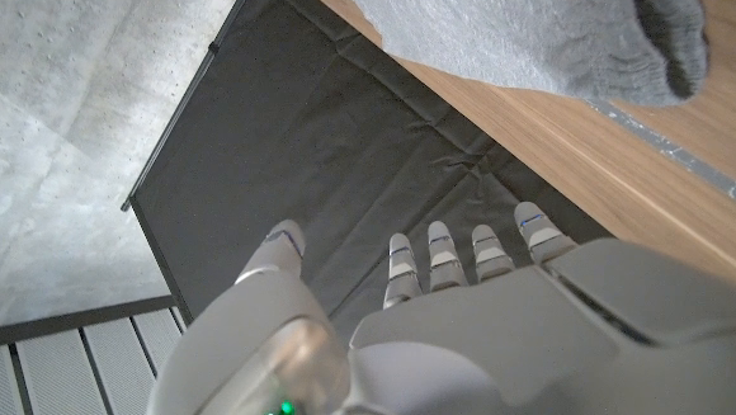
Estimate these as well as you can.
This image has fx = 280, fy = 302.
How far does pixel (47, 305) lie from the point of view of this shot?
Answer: about 112.2cm
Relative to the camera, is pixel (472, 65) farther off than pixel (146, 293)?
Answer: no
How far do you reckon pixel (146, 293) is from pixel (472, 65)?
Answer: about 178.8cm
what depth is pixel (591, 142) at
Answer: about 28.9cm
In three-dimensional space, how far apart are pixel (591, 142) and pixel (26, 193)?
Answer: about 138.3cm
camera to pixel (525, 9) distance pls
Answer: about 19.5cm
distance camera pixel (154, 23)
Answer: about 77.1cm
